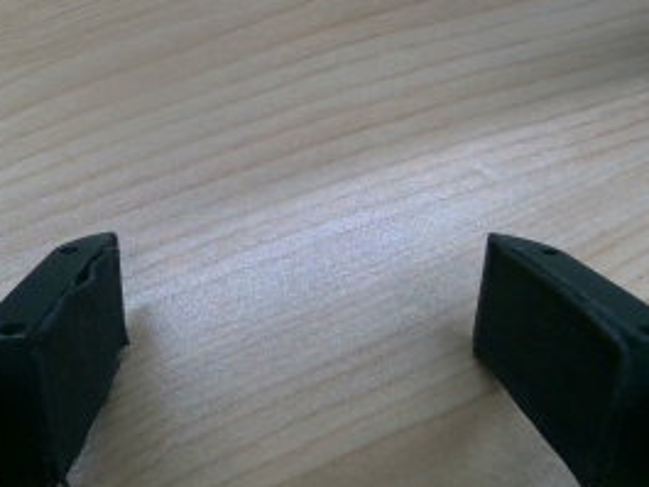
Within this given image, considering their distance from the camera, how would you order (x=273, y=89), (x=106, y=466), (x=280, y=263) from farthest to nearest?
(x=273, y=89) → (x=280, y=263) → (x=106, y=466)

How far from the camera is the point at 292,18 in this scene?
153 millimetres

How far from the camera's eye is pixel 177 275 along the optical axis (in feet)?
0.36

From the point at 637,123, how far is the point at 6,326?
15.0cm

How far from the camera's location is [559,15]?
164mm

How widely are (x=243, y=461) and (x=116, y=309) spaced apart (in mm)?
36

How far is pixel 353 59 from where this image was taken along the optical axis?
14.7cm

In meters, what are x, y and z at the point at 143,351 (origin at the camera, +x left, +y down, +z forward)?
(0.036, 0.021, 0.101)

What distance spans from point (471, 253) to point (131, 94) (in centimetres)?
9.2

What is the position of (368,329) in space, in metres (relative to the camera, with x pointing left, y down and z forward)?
(-0.008, 0.017, 0.110)

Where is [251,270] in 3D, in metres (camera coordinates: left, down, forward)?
(0.016, 0.006, 0.113)

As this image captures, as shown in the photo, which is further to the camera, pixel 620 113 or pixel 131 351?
pixel 620 113

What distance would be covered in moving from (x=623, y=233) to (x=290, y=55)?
0.301ft

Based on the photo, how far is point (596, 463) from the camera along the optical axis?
7.2cm

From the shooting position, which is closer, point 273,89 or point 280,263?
point 280,263

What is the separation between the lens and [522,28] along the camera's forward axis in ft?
0.52

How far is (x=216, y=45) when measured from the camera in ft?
0.47

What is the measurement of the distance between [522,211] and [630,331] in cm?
6.4

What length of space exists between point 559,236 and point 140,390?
3.77 inches

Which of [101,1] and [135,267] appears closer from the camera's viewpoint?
[135,267]

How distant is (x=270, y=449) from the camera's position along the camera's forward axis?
3.78 inches

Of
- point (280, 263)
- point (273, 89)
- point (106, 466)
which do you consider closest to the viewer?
point (106, 466)

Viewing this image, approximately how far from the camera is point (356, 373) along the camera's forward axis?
0.345 ft
